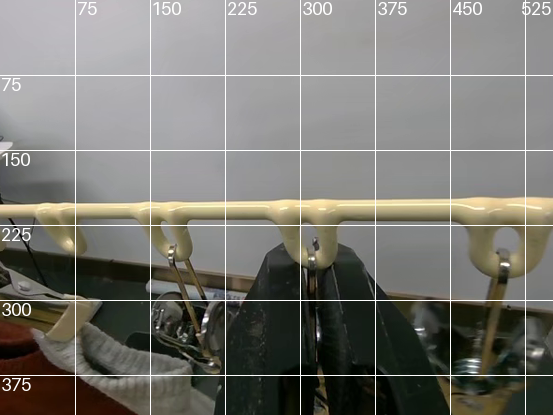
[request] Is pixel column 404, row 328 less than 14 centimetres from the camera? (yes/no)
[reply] yes
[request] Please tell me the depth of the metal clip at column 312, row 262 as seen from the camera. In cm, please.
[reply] about 8.5 centimetres
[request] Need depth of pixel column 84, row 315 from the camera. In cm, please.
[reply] about 16.3 centimetres
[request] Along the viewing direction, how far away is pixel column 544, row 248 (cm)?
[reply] about 7.7 centimetres
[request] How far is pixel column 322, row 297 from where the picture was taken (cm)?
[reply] about 8.2 centimetres
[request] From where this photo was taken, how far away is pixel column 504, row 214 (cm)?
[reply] about 7.5 centimetres
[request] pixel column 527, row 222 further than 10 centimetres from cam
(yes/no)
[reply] no
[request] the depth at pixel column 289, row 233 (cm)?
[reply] about 8.4 centimetres
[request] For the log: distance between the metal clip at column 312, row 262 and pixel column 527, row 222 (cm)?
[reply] about 4.5 centimetres
